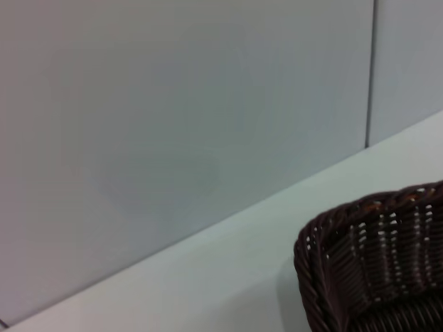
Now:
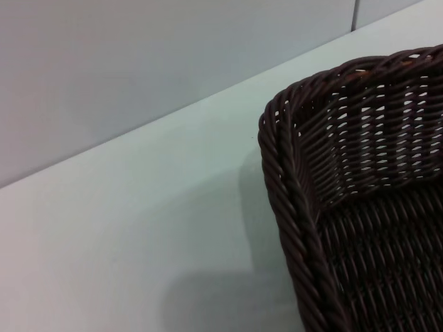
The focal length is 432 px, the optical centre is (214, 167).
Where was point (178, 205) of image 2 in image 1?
[223, 313]
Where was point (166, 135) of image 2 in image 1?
[208, 246]
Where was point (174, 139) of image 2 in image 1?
[216, 249]
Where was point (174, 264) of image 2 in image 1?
out of view
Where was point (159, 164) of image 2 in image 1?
[204, 273]
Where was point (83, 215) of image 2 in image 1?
[138, 324]
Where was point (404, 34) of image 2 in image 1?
[413, 149]
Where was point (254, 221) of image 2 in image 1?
[293, 328]
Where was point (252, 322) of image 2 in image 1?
out of view
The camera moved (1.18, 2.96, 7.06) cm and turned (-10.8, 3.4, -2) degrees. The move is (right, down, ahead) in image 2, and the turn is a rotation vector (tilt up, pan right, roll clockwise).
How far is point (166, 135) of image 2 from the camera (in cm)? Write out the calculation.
In image 1: (208, 246)
Lens distortion: small
Corrected for the turn = (208, 246) rotated by (10.8, -3.4, 2) degrees = (181, 163)
Shift in y = 163 - 135 = 28 px
Pixels from centre = 163 - 167 = -4 px
Depth = (focal length * move down - pixels from centre * move ahead) / shift = (432 * 2.96 - (-4) * 7.06) / 28 = (1278.72 - (-28.24)) / 28 = 1306.96 / 28 = 46.7 cm
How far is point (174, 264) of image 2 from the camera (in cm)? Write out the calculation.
In image 1: out of view, so can't triangulate
Depth ≈ 38.2 cm
